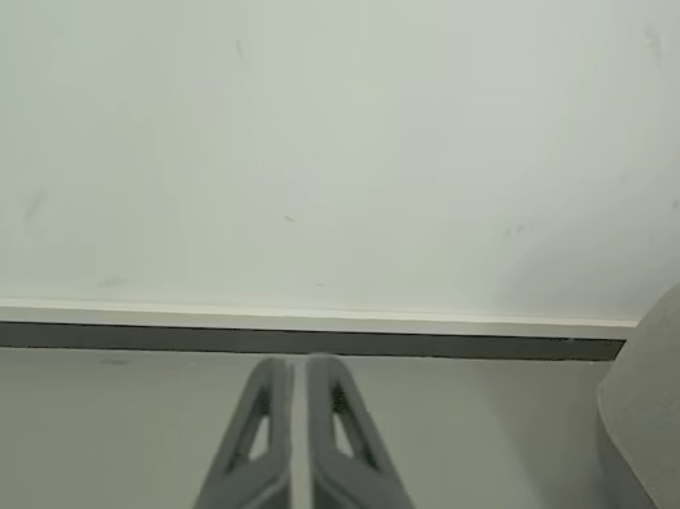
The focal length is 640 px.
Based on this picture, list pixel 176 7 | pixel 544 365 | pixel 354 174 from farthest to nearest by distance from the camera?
pixel 544 365
pixel 354 174
pixel 176 7

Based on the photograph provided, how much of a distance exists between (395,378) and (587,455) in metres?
0.252

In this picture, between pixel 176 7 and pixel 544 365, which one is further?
pixel 544 365

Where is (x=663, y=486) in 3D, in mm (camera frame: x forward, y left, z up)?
(590, -300, -216)

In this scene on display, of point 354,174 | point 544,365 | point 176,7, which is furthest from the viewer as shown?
point 544,365

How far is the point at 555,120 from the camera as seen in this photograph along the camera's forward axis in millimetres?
744

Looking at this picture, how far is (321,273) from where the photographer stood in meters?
0.788

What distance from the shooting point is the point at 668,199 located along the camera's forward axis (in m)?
0.836

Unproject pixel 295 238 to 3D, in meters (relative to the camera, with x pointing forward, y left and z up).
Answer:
(0.754, 0.052, 0.018)

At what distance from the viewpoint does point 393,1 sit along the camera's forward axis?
0.640 m

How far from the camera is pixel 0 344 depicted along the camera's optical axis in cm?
74.4

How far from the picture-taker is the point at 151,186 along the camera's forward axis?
2.240ft

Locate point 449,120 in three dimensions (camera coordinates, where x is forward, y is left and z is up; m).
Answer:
(0.716, -0.116, 0.143)

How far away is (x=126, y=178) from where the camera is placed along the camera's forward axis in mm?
672

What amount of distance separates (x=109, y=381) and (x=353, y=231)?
1.127 feet

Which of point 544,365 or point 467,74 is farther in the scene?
point 544,365

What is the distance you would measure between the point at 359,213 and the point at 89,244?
312 millimetres

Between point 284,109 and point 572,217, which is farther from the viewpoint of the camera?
point 572,217

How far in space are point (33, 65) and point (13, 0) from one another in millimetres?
57

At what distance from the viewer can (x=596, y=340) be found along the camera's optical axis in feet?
3.080

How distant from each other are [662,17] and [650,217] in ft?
0.821

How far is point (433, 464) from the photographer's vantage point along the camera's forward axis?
2.382ft

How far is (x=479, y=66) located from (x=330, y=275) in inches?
11.26
